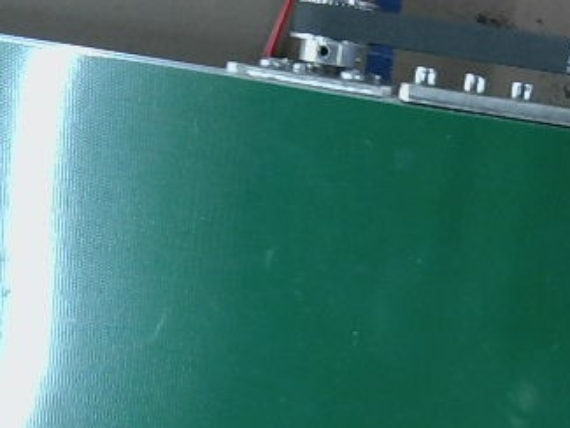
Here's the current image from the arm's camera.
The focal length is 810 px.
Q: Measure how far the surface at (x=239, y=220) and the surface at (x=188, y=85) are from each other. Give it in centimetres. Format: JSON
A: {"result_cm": 4.2}
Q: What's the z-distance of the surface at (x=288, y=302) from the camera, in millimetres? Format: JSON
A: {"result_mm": 250}
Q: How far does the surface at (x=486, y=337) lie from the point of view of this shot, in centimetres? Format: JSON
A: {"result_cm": 24.1}
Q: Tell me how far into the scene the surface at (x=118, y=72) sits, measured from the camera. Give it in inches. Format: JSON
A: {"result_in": 9.7}
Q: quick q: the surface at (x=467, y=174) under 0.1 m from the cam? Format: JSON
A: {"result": false}
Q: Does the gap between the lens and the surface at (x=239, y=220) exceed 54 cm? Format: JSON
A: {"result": false}
